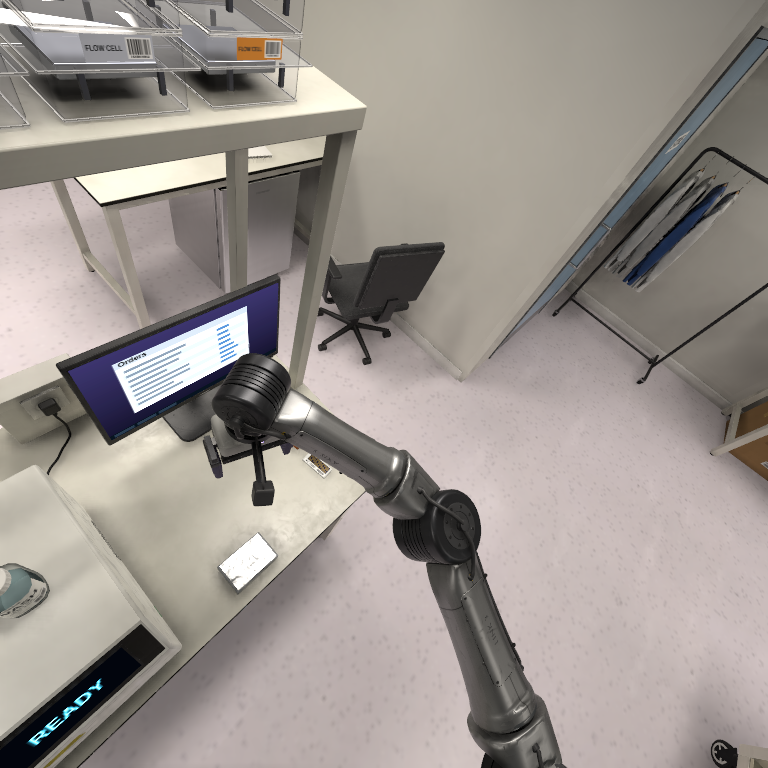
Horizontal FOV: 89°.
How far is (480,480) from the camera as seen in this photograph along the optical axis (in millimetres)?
2452

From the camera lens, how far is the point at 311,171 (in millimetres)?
2800

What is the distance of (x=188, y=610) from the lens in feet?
3.128

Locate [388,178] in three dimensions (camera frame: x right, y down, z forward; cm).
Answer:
(2.8, -126.7, 240.3)

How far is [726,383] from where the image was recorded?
350.1 centimetres

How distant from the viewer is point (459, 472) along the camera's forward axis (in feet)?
8.007

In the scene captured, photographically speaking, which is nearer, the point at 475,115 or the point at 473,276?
the point at 475,115

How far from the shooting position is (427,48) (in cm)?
189.0

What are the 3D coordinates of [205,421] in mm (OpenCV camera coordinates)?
(-557, 117, 1215)

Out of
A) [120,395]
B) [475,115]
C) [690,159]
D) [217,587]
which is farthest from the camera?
[690,159]

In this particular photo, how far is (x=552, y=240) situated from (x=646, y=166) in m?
0.543

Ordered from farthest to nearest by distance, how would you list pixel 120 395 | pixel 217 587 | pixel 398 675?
pixel 398 675 → pixel 217 587 → pixel 120 395

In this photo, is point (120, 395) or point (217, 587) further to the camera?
point (217, 587)

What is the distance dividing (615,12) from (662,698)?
3117 millimetres

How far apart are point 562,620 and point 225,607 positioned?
1.915 m

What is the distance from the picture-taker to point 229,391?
16.90 inches

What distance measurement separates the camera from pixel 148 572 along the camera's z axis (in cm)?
97.2

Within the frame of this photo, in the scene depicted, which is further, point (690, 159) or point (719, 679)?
point (690, 159)

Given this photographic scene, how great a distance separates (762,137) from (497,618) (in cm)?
377.1

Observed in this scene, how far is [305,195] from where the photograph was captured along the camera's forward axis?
2.965 m

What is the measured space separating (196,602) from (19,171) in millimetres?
952

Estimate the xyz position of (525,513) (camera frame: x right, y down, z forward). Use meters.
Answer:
(0.876, 0.802, 2.413)

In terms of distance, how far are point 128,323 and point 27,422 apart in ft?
5.107
